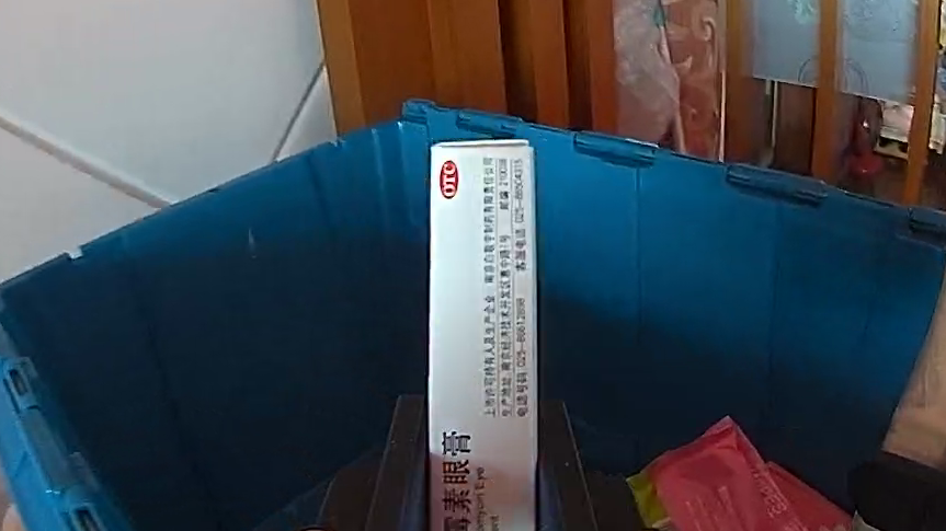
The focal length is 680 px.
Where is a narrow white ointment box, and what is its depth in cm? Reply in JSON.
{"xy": [479, 182], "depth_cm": 11.5}
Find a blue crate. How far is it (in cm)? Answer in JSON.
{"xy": [175, 384], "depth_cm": 46.6}
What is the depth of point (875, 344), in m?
0.35
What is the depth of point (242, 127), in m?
0.74
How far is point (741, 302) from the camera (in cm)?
40.7
